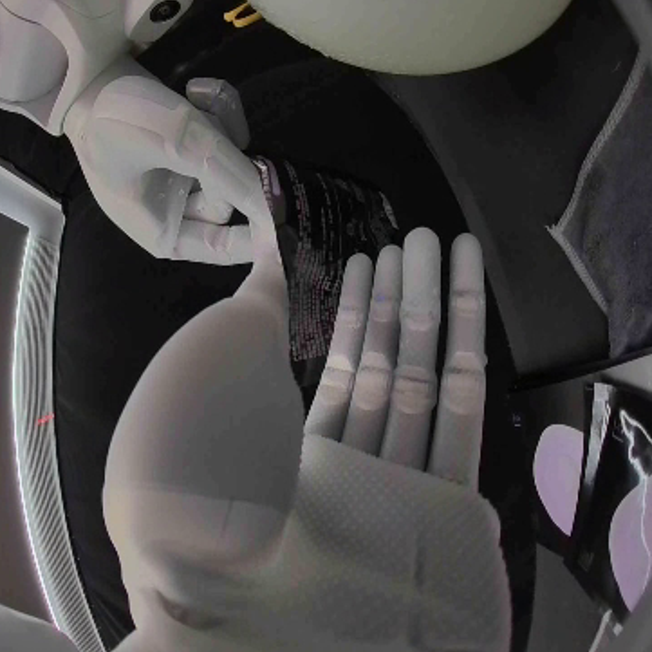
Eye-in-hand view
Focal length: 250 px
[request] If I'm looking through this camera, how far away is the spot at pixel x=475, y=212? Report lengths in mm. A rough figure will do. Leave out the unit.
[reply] 203
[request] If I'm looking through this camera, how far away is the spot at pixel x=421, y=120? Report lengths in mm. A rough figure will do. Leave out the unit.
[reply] 233
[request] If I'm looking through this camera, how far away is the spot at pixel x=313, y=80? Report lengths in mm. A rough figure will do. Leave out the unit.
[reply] 620
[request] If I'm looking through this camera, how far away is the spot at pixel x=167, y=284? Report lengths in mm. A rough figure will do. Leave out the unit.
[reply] 626
